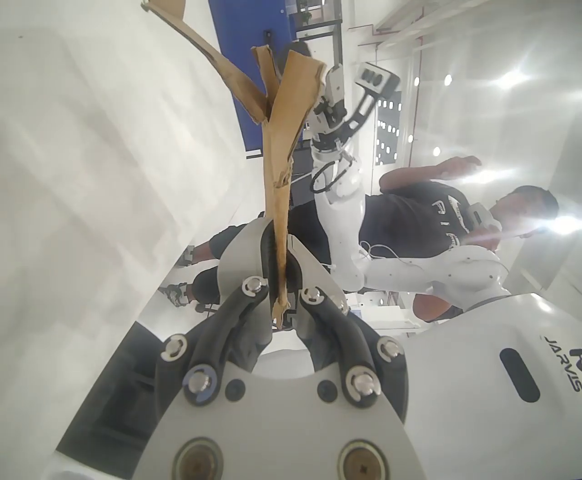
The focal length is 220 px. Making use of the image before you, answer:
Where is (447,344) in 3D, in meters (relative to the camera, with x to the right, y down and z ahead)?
(0.268, 0.170, 0.340)

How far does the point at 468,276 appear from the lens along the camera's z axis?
437 mm

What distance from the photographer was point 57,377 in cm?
13.4

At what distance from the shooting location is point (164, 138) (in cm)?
26.7

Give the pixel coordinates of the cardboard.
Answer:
[278,149]

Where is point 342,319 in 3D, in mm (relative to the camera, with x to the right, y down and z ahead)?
(22, 29, 80)

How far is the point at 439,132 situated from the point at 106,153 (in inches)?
280.42

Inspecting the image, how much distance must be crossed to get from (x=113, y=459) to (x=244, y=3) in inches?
31.63

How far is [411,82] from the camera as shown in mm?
5728

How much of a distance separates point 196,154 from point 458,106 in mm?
6659

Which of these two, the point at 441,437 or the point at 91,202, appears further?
the point at 441,437

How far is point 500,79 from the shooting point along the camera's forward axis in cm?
360.2

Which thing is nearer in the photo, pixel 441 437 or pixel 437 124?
pixel 441 437

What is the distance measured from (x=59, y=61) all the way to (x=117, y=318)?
21.4 cm

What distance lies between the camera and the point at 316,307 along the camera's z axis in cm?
8.6

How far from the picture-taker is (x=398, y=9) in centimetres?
482.4

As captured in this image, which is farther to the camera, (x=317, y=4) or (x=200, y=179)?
(x=317, y=4)

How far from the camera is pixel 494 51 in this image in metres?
3.548

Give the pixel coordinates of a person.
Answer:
[422,213]
